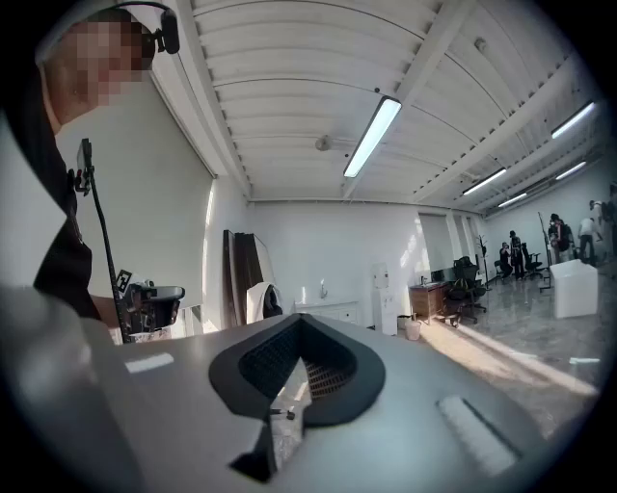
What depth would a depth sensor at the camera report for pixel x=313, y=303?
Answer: That's 215 centimeters.
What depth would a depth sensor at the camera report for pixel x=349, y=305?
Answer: That's 213 centimeters.
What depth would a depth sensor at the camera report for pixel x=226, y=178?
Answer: That's 185 centimeters.
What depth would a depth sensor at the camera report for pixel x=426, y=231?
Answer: That's 285 centimeters.
